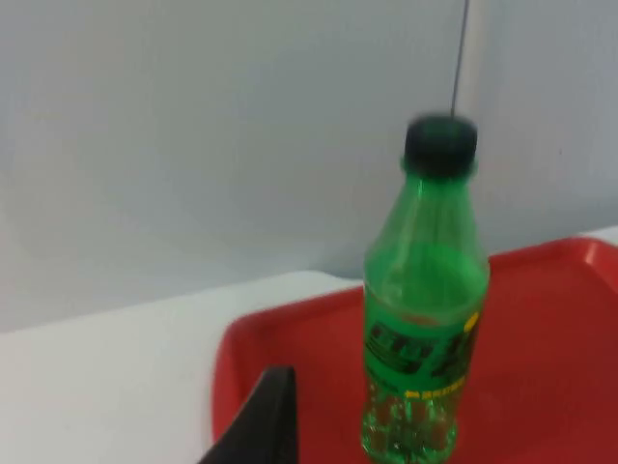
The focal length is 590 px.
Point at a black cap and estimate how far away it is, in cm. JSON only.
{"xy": [440, 140], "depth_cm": 23.7}
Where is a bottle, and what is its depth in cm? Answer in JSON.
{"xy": [426, 263], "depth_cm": 27.4}
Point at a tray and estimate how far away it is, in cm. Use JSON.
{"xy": [539, 401], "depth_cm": 43.4}
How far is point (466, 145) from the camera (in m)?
0.237
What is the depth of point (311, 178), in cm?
48.0
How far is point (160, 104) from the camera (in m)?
0.403
